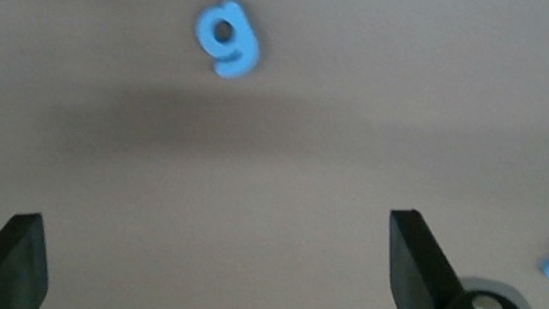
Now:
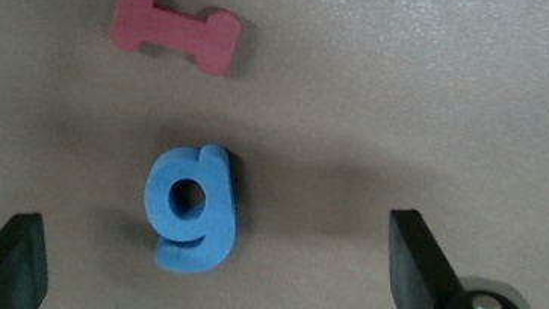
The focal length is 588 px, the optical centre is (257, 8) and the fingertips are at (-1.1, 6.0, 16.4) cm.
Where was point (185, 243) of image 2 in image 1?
[228, 59]
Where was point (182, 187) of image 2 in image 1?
[219, 27]
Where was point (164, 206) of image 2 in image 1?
[211, 40]
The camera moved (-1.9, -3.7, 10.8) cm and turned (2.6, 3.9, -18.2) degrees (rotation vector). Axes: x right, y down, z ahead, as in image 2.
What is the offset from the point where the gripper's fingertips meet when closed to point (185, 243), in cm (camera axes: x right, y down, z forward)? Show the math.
Same point in image 1: (228, 59)
Lens distortion: small
Corrected for the turn = (228, 59) rotated by (-2.6, -3.9, 18.2) degrees = (169, 68)
Disparity in y = 68 - 243 = -175 px
Pixels from centre = 68 - 8 = 60 px
Depth = (focal length · move down - pixels from centre · move ahead) / disparity = (588 · (-3.7) - 60 · 10.8) / (-175) = (-2175.6 - 648) / (-175) = -2823.6 / (-175) = 16.1 cm
Right of the camera = (x - centre x) · depth / focal length = (185 - 257) · 16.1 / 588 = -2.0 cm
Down from the camera = (y - centre y) · depth / focal length = (243 - 8) · 16.1 / 588 = 6.4 cm
From the fingertips = (right, down, depth) - fingertips = (-2.0, 6.4, 16.1) - (-1.1, 6.0, 16.4) = (-0.9, 0.4, -0.3) cm
Would closing now pinch that exact spot? yes
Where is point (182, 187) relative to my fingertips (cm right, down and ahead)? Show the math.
Same point in image 1: (219, 27)
Lens distortion: small
Corrected for the turn = (219, 27) rotated by (-2.6, -3.9, 18.2) degrees = (171, 34)
Disparity in y = 34 - 187 = -153 px
Pixels from centre = 34 - 8 = 26 px
Depth = (focal length · move down - pixels from centre · move ahead) / disparity = (588 · (-3.7) - 26 · 10.8) / (-153) = (-2175.6 - 280.8) / (-153) = -2456.4 / (-153) = 16.1 cm
Right of the camera = (x - centre x) · depth / focal length = (182 - 257) · 16.1 / 588 = -2.1 cm
Down from the camera = (y - centre y) · depth / focal length = (187 - 8) · 16.1 / 588 = 4.9 cm
From the fingertips = (right, down, depth) - fingertips = (-2.1, 4.9, 16.1) - (-1.1, 6.0, 16.4) = (-1.0, -1.1, -0.3) cm
Would closing now pinch that exact spot? maybe
